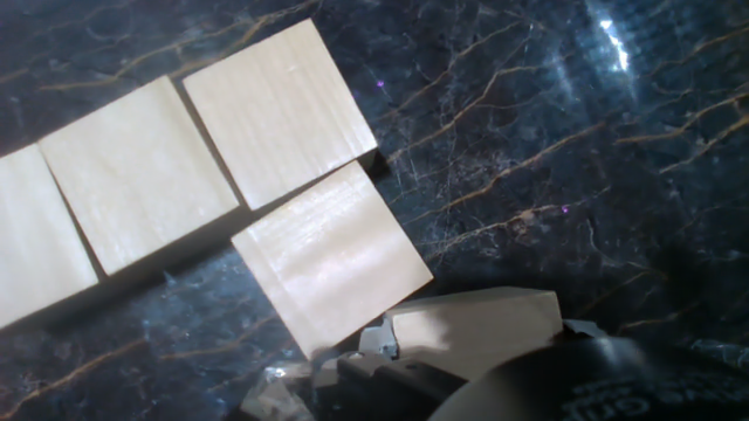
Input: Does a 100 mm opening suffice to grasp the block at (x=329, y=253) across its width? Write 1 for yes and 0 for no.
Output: 1
